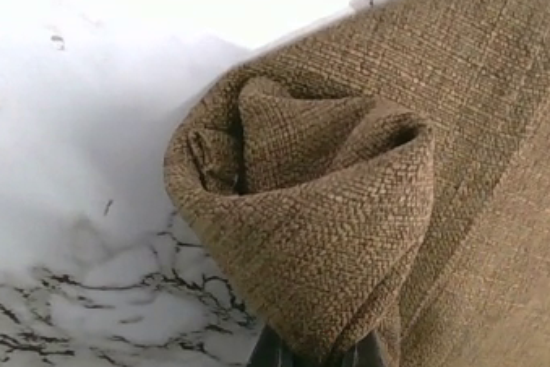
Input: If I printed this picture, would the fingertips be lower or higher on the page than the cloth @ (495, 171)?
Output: lower
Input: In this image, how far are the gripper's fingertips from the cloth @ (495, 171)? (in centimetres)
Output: about 6.4 centimetres
